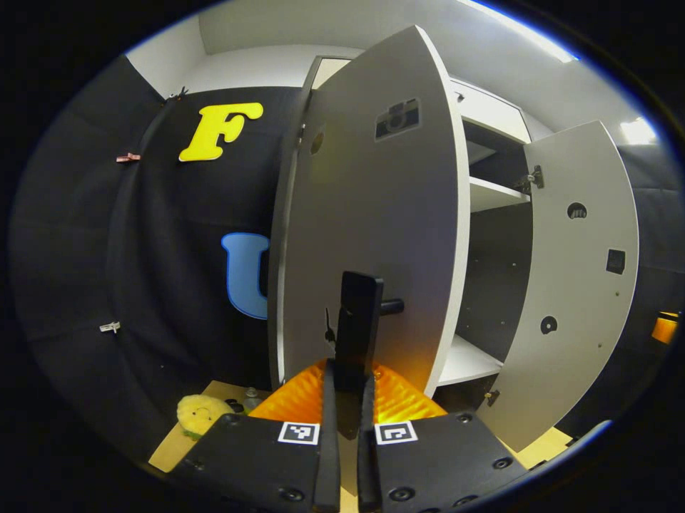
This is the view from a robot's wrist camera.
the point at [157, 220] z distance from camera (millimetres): 606
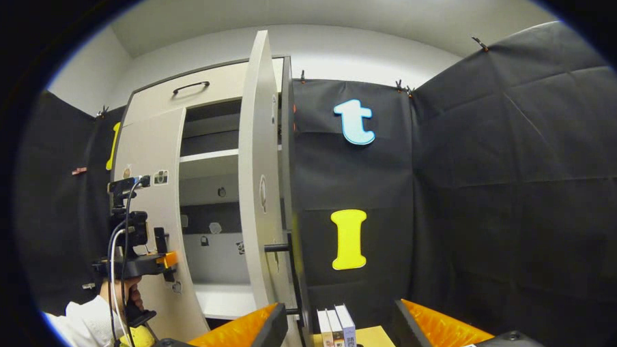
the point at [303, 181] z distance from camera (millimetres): 677
